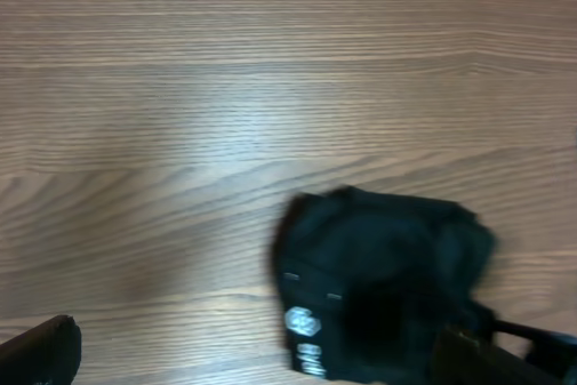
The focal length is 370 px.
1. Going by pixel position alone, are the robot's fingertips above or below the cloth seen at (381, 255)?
below
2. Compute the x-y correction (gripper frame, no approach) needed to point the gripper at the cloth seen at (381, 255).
right 4.8 in and down 5.3 in
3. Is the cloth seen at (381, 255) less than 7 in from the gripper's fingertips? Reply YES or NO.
NO
